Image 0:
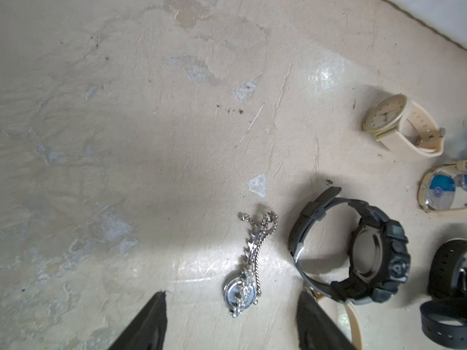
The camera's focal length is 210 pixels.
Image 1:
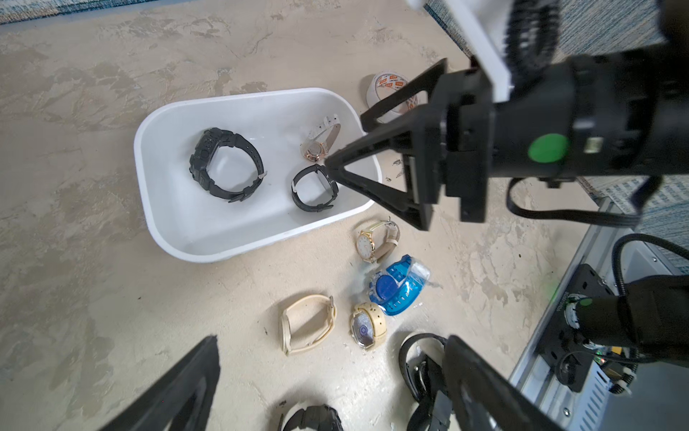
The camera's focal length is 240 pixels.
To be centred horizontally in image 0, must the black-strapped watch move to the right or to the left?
left

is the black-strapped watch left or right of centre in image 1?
left

